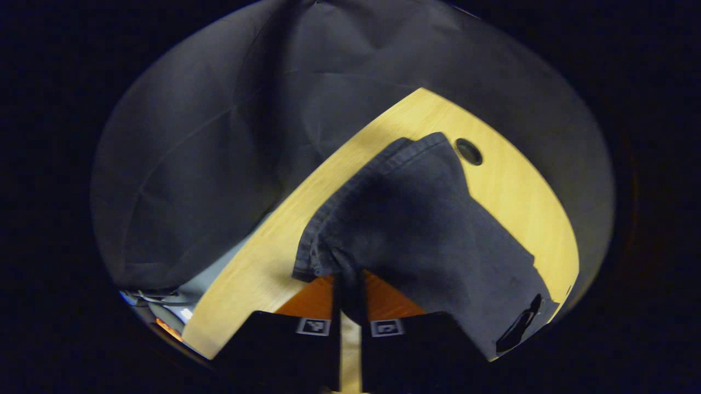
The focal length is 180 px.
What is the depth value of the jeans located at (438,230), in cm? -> 15.0 cm.
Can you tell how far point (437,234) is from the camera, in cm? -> 14.8 cm.
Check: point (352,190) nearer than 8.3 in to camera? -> Yes.
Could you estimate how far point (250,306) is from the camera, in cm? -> 11.2 cm.
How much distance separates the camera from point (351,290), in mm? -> 111 mm.
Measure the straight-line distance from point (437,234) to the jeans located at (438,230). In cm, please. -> 0.5 cm.
